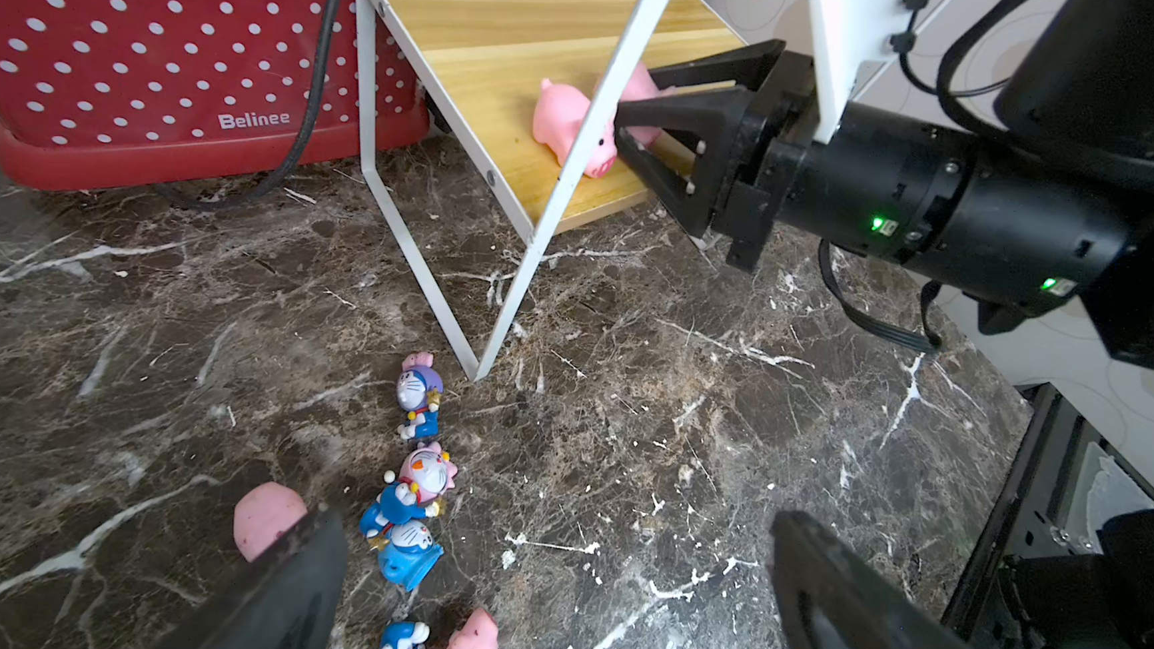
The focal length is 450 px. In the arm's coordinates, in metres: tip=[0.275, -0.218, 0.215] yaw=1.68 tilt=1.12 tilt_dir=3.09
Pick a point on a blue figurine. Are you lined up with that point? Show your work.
Blue figurine: pixel (411, 552)
Going straight down, the gripper lands at: (443, 591)
Error right in the picture ≈ -0.022 m
Error up in the picture ≈ 0.014 m
Picture right, in the arm's axes = (cos(yaw), sin(yaw)) = (cos(1.68), sin(1.68)) = (-0.109, 0.994)
Picture up, in the arm's axes = (-sin(yaw), cos(yaw)) = (-0.994, -0.109)
Move = error right * picture right + error up * picture up = -0.022 * (-0.109, 0.994) + 0.014 * (-0.994, -0.109) = (-0.012, -0.023) m
New position = tip + move = (0.275, -0.218) + (-0.012, -0.023) = (0.263, -0.241) m
Length of the move = sqrt((-0.012)^2 + (-0.023)^2) = 0.026 m
Lined up (within 0.02 m)? 0.026 >= 0.02, so no
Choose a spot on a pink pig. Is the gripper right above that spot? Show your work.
Pink pig: pixel (562, 102)
Going straight down, the gripper lands at: (443, 591)
Error right in the picture ≈ 0.010 m
Error up in the picture ≈ 0.175 m
Picture right, in the arm's axes = (cos(yaw), sin(yaw)) = (cos(1.68), sin(1.68)) = (-0.109, 0.994)
Picture up, in the arm's axes = (-sin(yaw), cos(yaw)) = (-0.994, -0.109)
Move = error right * picture right + error up * picture up = 0.010 * (-0.109, 0.994) + 0.175 * (-0.994, -0.109) = (-0.175, -0.009) m
New position = tip + move = (0.275, -0.218) + (-0.175, -0.009) = (0.100, -0.227) m
Length of the move = sqrt((-0.175)^2 + (-0.009)^2) = 0.175 m
Lined up (within 0.02 m)? 0.175 >= 0.02, so no
